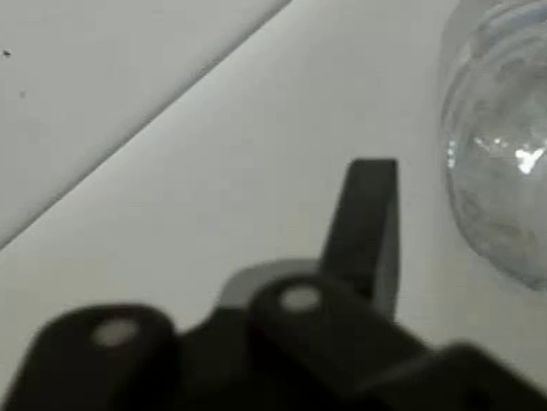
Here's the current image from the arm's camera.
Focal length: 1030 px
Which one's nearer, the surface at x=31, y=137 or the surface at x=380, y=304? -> The surface at x=380, y=304
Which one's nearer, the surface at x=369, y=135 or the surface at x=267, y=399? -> The surface at x=267, y=399
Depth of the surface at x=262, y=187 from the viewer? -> 38.3 cm
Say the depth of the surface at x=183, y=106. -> 37.9 cm
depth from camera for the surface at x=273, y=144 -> 37.8 cm
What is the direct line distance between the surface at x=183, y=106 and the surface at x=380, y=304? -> 25.9 cm
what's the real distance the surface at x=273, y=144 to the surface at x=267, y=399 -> 26.3 cm
